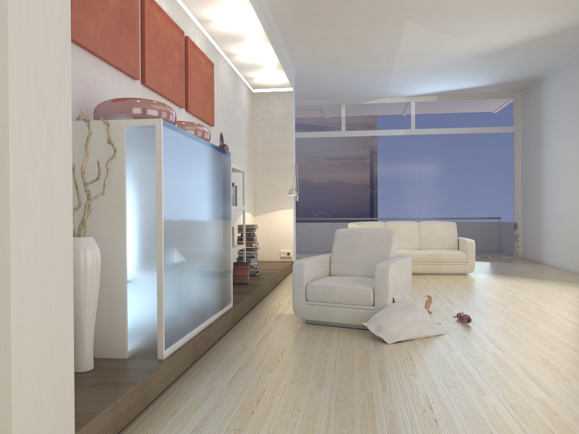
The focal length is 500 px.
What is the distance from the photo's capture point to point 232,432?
231cm

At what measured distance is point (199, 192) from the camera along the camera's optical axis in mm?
3588

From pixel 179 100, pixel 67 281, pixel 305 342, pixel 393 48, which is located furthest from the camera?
pixel 393 48

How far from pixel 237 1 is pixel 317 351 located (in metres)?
3.71

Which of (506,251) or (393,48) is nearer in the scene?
(393,48)

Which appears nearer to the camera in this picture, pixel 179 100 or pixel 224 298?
pixel 224 298

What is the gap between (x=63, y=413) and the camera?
6.07ft

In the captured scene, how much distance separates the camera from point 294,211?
9116 millimetres

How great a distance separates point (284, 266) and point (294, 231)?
1151 mm

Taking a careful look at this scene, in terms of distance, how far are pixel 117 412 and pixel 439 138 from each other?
1007 cm

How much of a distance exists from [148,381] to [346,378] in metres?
1.16

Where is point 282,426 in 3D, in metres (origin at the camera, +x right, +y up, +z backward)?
(-0.03, -0.99, -2.37)

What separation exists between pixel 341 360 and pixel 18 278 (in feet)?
7.65

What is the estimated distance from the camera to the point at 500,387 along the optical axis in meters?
2.88

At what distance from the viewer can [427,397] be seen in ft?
8.94

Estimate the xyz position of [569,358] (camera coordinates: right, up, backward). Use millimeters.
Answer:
(1917, -969, -3430)

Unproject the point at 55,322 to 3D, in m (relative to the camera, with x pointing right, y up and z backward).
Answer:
(-0.84, -0.38, -1.80)

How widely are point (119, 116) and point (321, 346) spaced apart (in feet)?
7.10

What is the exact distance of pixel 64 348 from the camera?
6.10ft

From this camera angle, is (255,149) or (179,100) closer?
(179,100)

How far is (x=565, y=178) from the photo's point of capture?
28.1 ft

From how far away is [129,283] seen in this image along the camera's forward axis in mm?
2926

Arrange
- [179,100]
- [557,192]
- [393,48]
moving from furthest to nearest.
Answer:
[557,192] > [393,48] > [179,100]
